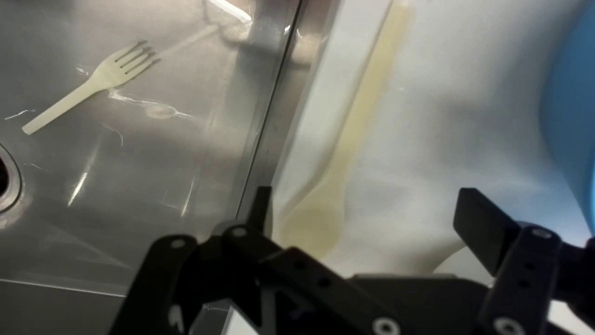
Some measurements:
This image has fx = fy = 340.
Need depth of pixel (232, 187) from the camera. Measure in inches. 15.1 in
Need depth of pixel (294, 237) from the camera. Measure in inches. 8.1 in
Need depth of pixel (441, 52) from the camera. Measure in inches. 6.4 in
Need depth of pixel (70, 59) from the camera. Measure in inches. 11.8 in
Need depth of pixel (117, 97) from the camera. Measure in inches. 12.6 in
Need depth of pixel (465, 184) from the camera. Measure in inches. 7.9 in
